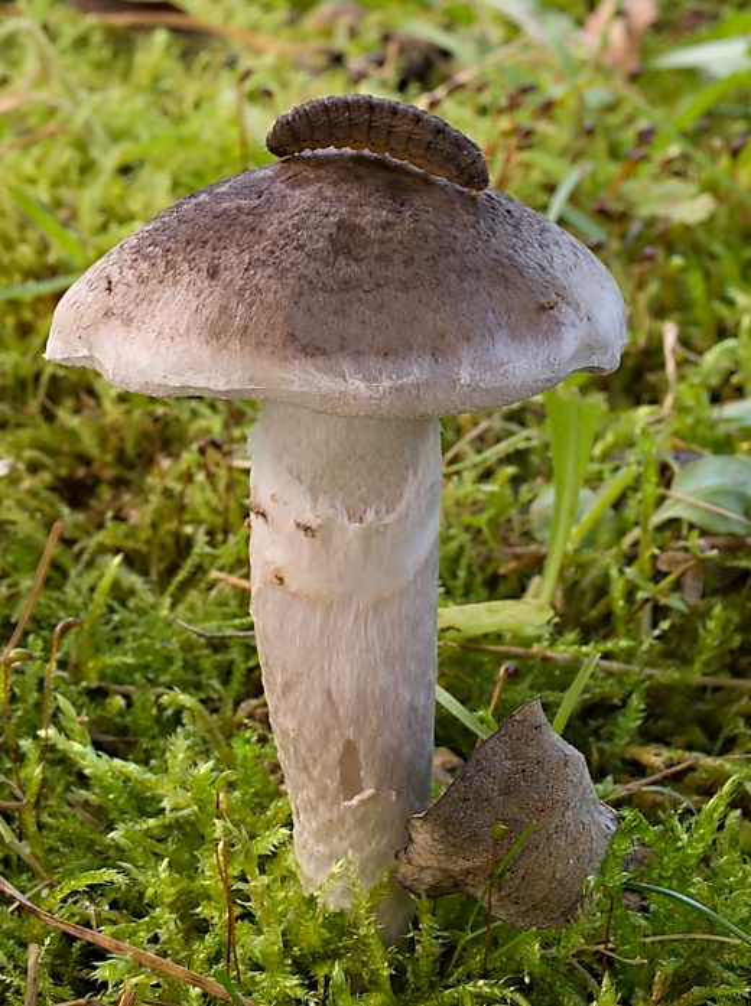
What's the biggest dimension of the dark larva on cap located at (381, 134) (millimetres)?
18 mm

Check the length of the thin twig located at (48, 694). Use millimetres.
22 mm

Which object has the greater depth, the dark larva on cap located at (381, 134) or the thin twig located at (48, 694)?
the thin twig

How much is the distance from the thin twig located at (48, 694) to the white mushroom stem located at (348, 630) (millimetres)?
43 mm

